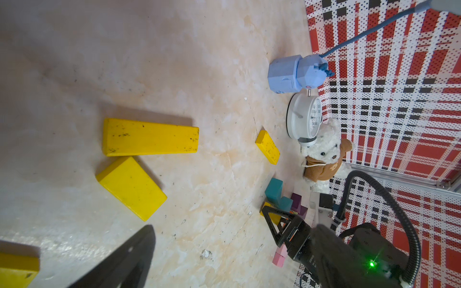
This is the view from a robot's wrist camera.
1. Wiping the photo from its left edge toward its right edge, which gets reached sooner, the yellow bar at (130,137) or the teal block at (272,192)?
the yellow bar
2. Scanning the image right to left, which of the yellow bar or the teal block at (272,192) would the arm reach last?
the yellow bar
3. If pixel size alone were used to judge real size, would that method overestimate or underestimate the yellow bar relative to the teal block at (272,192)?
overestimate
4. With y measured upward from the image's bottom edge, which of the teal block at (272,192) or the yellow bar comes first when sorting by y descending?
the yellow bar
5. If objects in the photo were listed from top to bottom, which of the teal block at (272,192) or the yellow bar would come earlier?
the yellow bar
